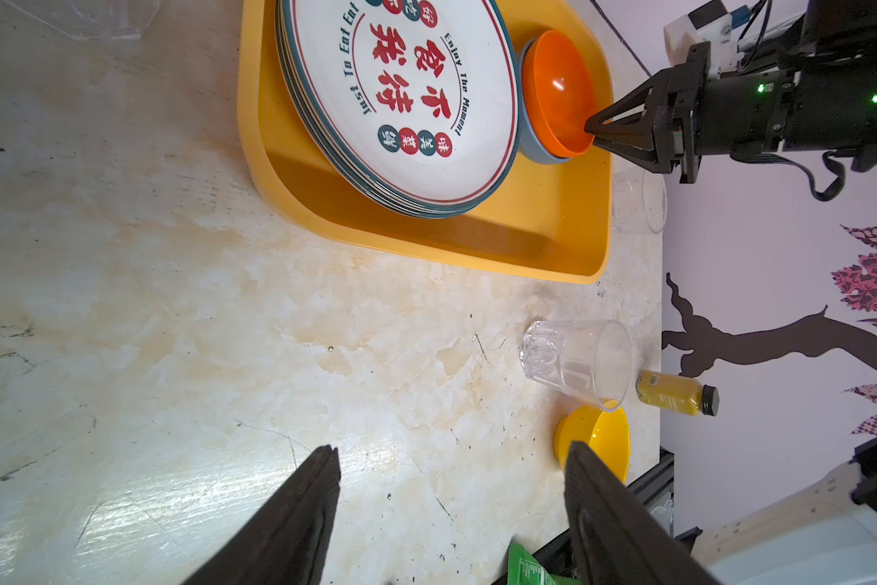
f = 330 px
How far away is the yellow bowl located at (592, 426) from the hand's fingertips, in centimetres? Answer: ~32.8 centimetres
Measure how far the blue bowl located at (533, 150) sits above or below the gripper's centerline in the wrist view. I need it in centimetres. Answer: up by 4.5 centimetres
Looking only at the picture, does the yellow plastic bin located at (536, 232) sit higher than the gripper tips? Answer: yes
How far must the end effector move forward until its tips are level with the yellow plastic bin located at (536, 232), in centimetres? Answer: ~30.8 centimetres
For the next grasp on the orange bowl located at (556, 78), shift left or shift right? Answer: right
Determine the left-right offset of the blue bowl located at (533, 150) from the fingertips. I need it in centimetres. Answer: right by 9.1 centimetres
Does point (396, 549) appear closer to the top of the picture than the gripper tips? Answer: no
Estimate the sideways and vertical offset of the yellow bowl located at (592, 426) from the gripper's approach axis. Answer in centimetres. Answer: right by 16.2 centimetres and down by 21.2 centimetres
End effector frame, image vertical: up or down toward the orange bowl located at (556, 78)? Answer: up
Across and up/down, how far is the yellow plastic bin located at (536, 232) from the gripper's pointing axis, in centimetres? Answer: right by 11.1 centimetres and down by 4.4 centimetres
